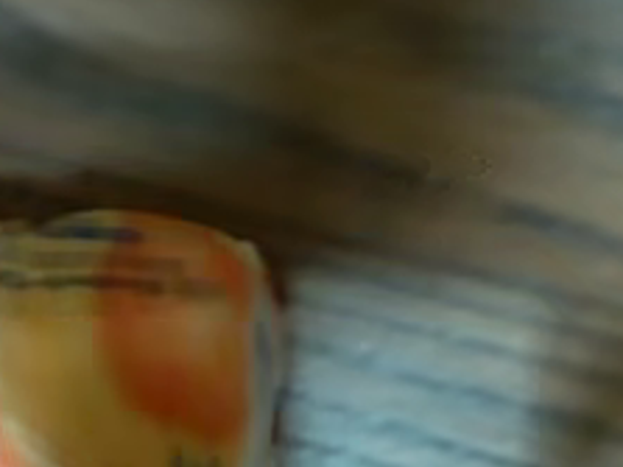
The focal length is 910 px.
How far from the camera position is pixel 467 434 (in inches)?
4.07

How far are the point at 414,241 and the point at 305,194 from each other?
12 millimetres

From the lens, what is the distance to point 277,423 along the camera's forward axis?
10.6 centimetres

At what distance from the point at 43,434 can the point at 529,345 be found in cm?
5.1

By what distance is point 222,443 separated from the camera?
0.09 m

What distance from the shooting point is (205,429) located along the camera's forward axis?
0.282 feet

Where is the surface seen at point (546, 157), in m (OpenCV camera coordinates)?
(0.024, -0.007, 0.091)

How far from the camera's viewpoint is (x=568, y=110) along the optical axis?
89 mm

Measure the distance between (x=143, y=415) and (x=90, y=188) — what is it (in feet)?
0.09

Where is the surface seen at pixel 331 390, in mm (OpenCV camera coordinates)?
(2, 18, 103)

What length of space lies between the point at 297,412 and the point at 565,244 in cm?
3.6

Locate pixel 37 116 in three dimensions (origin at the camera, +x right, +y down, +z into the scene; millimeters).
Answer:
(-28, -12, 95)

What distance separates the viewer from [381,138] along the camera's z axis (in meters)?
0.09

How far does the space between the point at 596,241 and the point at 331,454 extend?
0.04 metres

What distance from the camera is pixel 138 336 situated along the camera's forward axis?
8.4cm

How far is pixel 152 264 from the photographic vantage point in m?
0.09

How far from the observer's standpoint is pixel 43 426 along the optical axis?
0.273ft

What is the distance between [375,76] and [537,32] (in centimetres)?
1.6
